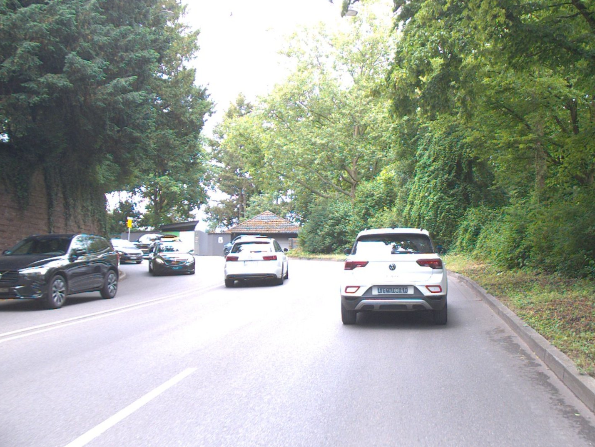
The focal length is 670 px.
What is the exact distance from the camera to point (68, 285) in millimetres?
15511

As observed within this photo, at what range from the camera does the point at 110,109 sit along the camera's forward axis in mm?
18377

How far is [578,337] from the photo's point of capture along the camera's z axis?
8700 millimetres

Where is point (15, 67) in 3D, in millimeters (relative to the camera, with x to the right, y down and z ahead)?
(-6704, -3530, 16201)

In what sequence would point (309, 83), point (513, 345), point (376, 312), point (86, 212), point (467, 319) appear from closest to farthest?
point (513, 345), point (376, 312), point (467, 319), point (86, 212), point (309, 83)

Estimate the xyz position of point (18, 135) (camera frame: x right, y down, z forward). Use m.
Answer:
(-8.60, -2.58, 20.96)

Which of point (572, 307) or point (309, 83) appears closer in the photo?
point (572, 307)

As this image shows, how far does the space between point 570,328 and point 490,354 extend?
72.1 inches

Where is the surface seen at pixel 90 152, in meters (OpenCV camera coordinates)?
(-6.84, -2.23, 22.41)

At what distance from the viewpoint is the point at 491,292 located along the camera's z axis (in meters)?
14.5

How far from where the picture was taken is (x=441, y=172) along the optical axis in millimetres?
29618

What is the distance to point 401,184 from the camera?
33579 millimetres

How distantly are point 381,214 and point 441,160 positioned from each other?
20.7 feet

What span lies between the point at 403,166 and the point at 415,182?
198 centimetres

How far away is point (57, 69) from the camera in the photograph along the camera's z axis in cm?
1951

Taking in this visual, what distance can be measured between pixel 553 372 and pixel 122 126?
16.8m

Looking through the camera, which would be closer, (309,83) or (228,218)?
(309,83)

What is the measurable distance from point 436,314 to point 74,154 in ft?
51.4

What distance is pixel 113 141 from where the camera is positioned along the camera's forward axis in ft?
72.1

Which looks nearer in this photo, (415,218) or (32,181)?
(32,181)

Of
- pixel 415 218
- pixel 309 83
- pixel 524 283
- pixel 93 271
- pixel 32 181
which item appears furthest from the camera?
pixel 309 83

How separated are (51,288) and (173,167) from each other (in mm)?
13347

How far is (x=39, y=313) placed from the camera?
1404cm
